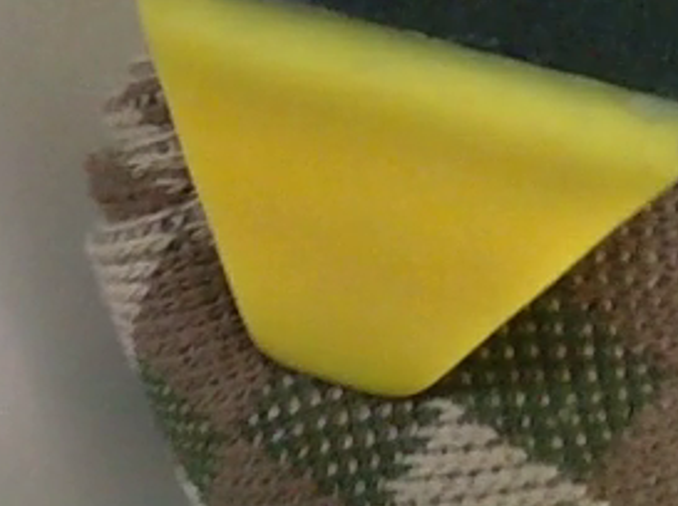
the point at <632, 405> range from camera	80 millimeters
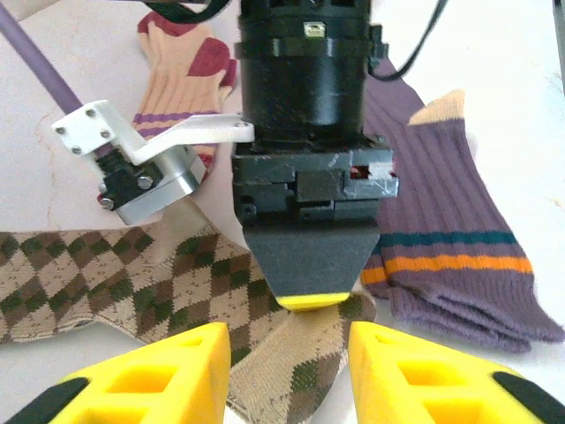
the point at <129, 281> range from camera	220 millimeters
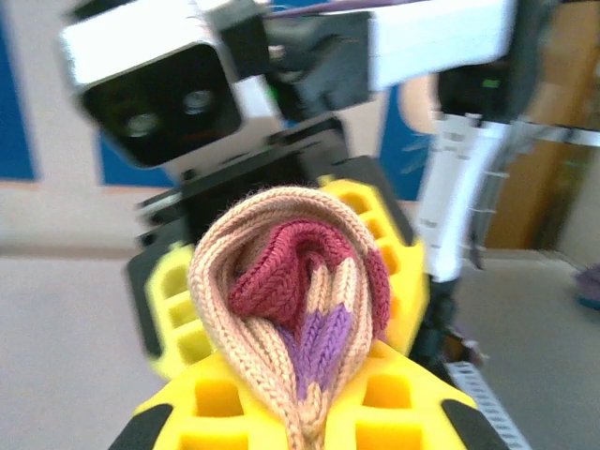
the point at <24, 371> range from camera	444 millimeters
